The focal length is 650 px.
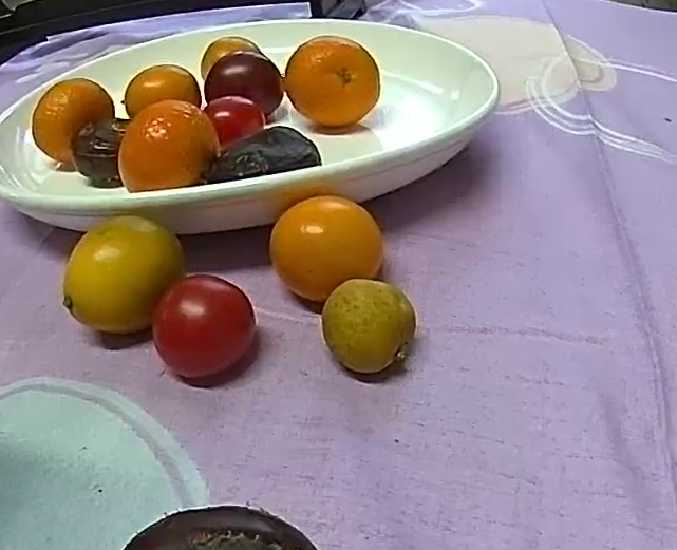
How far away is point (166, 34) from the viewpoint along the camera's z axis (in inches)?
20.77

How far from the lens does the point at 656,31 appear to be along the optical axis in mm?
462

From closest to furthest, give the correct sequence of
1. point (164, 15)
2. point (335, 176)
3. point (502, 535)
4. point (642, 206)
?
point (502, 535), point (335, 176), point (642, 206), point (164, 15)

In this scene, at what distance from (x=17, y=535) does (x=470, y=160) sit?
244 millimetres

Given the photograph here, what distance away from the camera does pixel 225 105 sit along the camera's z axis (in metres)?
0.293

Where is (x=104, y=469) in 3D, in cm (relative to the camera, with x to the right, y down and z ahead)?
(-6.5, 5.2, 16.5)

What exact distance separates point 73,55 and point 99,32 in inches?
1.92

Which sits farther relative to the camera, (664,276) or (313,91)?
(313,91)

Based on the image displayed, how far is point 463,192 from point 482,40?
205mm

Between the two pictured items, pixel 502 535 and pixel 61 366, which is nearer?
pixel 502 535

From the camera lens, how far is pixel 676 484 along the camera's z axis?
0.505ft

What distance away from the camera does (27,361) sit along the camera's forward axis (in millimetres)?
204

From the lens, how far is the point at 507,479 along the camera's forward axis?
15.9 centimetres

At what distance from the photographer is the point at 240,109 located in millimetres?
292

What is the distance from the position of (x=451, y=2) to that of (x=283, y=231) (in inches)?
15.79

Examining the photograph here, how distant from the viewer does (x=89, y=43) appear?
542mm

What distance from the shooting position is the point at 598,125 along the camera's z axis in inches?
12.48

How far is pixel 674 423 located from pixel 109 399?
171mm

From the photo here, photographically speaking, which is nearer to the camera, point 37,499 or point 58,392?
point 37,499

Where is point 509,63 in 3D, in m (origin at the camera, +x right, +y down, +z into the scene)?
(0.110, -0.138, 0.391)

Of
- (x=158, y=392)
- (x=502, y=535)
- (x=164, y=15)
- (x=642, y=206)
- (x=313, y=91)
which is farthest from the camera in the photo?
(x=164, y=15)

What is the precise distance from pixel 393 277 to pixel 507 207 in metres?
0.069

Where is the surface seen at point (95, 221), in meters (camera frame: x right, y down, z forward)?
(-0.087, -0.023, 0.228)
